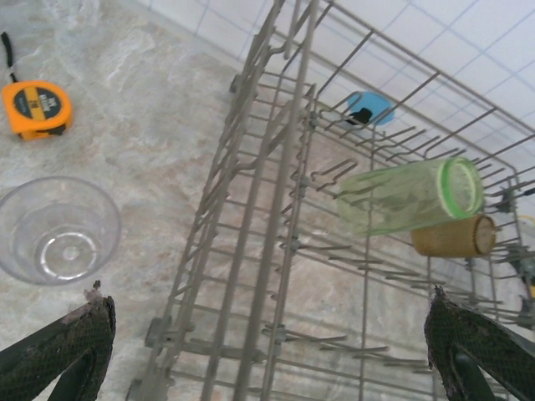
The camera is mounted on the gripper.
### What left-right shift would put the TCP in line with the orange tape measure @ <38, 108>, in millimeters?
Left: 236 mm

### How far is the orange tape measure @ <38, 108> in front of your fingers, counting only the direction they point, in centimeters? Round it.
27 cm

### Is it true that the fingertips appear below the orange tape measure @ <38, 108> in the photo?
Yes

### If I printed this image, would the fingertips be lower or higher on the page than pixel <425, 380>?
Higher

